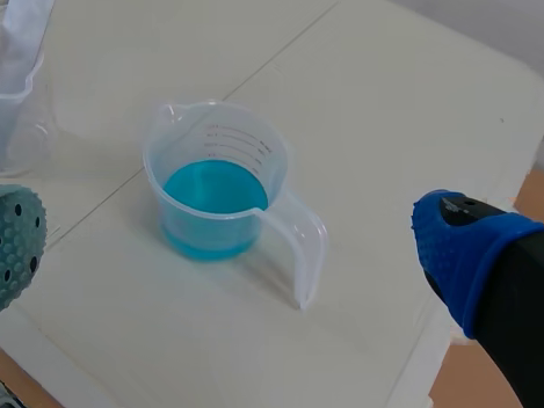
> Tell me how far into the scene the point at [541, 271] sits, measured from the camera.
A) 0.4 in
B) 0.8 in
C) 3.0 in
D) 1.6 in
C)
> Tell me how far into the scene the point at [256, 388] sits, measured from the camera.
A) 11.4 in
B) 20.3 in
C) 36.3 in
A)
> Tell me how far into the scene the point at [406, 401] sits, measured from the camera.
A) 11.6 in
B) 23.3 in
A)
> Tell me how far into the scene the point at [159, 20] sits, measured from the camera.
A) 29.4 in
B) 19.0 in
B)
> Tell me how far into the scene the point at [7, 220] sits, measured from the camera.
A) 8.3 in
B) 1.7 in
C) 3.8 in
C)
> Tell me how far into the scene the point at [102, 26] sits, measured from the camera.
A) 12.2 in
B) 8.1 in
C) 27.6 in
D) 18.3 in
D)
